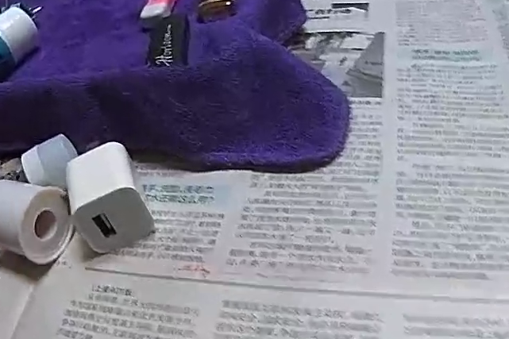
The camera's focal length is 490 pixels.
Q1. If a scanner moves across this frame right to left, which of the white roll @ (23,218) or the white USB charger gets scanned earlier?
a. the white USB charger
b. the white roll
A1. a.

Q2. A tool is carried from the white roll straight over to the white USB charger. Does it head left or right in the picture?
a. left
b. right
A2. b.

